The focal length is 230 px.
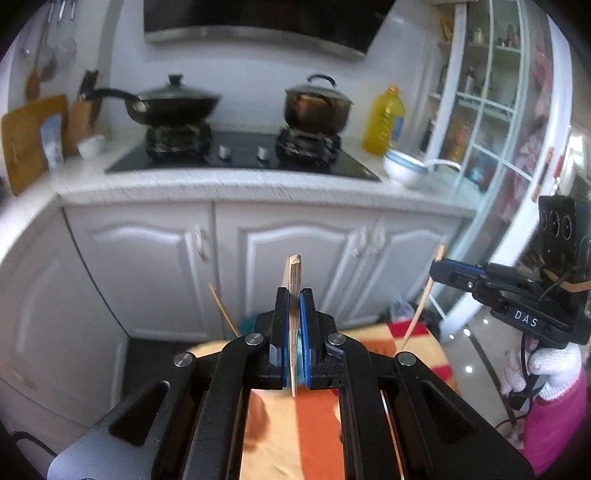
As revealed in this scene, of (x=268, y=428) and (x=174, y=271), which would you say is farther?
(x=174, y=271)

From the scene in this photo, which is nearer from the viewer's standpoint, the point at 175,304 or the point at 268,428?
the point at 268,428

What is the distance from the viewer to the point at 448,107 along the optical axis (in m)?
0.722

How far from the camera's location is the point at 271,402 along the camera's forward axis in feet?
1.124

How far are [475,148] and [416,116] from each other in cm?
43.4

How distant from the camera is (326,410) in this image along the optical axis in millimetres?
341

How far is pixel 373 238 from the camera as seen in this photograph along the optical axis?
2.173 feet

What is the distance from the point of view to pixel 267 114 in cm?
87.3

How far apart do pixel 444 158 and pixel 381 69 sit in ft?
1.731

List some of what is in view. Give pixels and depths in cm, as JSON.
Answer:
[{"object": "bronze stockpot", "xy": [318, 105], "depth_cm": 57.3}, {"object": "lidded dark wok", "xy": [172, 105], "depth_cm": 45.3}, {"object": "teal plastic cup", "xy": [246, 324], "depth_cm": 80.6}]

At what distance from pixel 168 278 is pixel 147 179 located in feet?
0.992

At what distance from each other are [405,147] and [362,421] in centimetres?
131.5

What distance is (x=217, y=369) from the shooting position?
7.2cm

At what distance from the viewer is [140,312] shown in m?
0.661

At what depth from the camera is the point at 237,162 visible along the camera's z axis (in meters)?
0.520

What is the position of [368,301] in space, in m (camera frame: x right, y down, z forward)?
(0.316, 0.248, 0.892)

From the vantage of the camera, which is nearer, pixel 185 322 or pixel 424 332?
pixel 424 332

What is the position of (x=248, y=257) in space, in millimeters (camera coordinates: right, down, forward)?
(-117, 42, 605)
